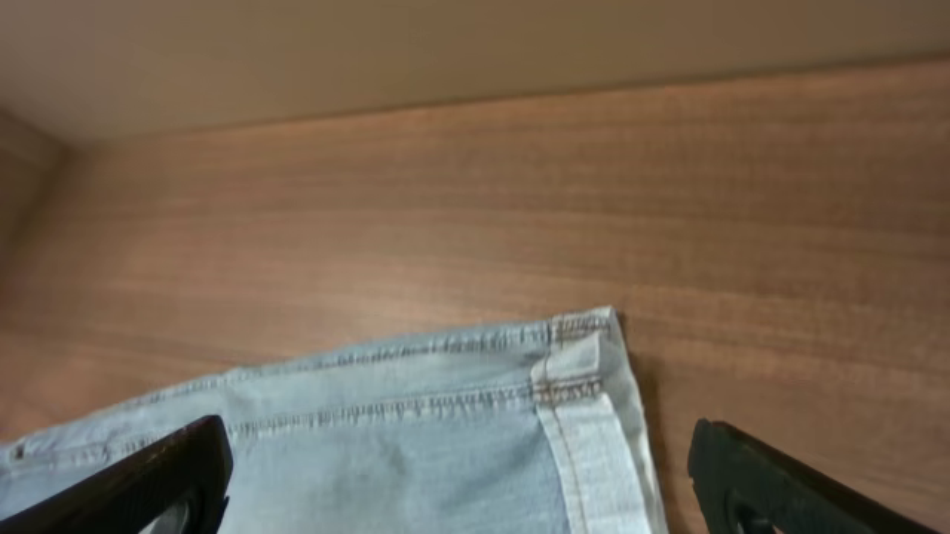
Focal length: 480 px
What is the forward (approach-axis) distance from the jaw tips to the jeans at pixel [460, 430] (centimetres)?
14 cm.
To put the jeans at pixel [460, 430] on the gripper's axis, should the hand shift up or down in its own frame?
Down.
